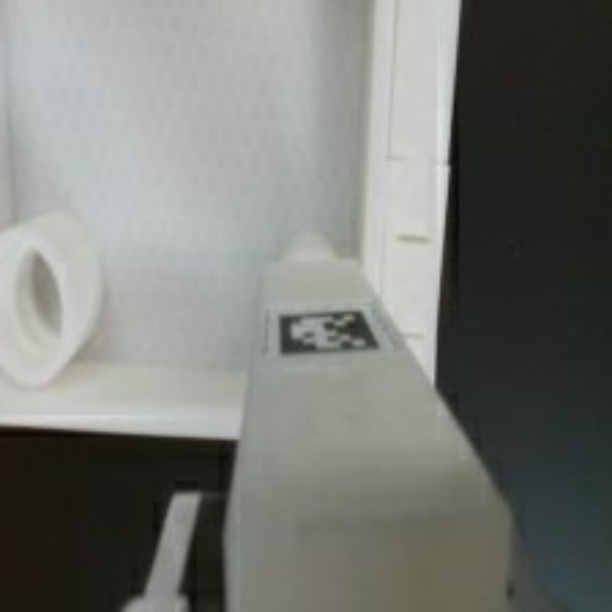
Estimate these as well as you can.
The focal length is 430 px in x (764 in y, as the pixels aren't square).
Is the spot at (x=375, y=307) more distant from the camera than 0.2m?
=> no
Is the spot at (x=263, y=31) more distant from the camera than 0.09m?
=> yes
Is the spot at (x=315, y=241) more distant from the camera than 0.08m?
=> yes
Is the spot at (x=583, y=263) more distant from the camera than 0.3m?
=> no
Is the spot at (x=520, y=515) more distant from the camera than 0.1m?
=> yes
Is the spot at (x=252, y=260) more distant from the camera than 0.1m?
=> yes
